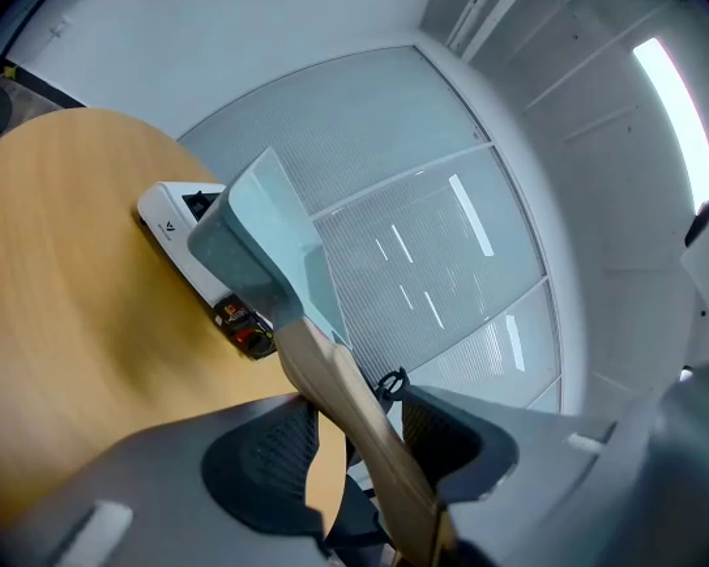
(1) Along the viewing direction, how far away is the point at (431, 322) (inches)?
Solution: around 43 inches
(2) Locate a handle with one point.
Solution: (344, 396)
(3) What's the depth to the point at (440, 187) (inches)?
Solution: around 42 inches
